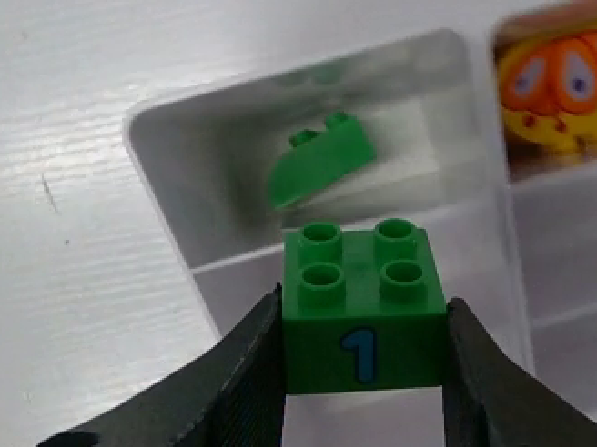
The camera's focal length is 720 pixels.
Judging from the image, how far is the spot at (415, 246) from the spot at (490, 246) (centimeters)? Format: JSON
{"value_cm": 8}
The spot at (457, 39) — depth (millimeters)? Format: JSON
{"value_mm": 187}
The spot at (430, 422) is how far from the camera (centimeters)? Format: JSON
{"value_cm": 29}
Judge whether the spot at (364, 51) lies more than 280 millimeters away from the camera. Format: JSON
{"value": false}
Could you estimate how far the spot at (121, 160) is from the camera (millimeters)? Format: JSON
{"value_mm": 329}
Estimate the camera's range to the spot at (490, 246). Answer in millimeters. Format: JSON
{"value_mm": 226}
